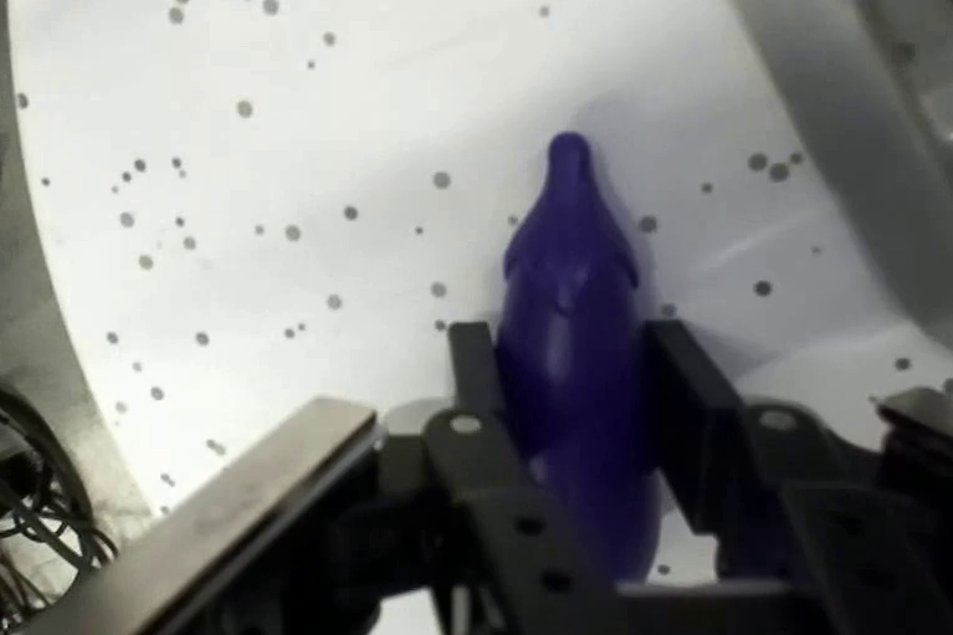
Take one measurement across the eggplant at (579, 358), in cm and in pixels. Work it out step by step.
Physical span ≈ 2.5 cm
Endpoints: (497, 367), (646, 351)
Span in the image = √((646 − 497)² + (367 − 351)²) = 150 px
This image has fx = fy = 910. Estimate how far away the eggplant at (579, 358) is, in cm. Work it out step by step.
Depth = focal length × physical span ÷ span in the image = 910 × 2.5 ÷ 150 = 15.2 cm
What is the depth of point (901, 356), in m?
0.162
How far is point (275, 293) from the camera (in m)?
0.195
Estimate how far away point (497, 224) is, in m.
0.175
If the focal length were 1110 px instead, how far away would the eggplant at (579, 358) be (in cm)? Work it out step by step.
Depth = focal length × physical span ÷ span in the image = 1110 × 2.5 ÷ 150 = 18.5 cm
